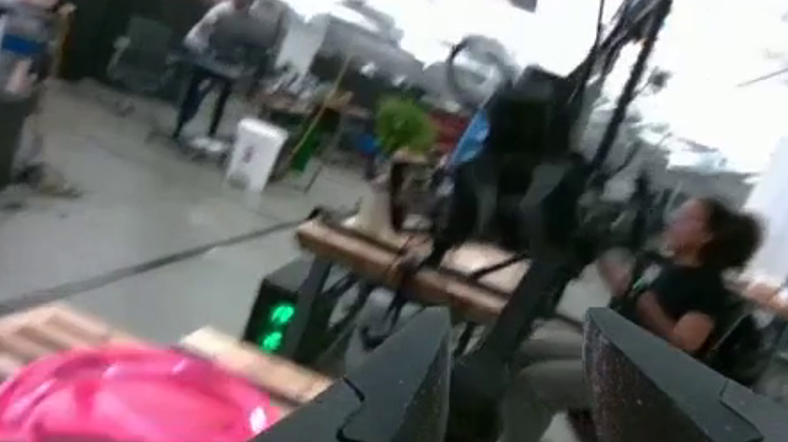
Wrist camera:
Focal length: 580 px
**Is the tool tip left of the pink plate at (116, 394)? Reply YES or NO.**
NO.

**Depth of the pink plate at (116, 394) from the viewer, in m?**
0.363 meters.

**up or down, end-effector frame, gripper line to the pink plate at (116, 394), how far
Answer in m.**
0.166 meters down.

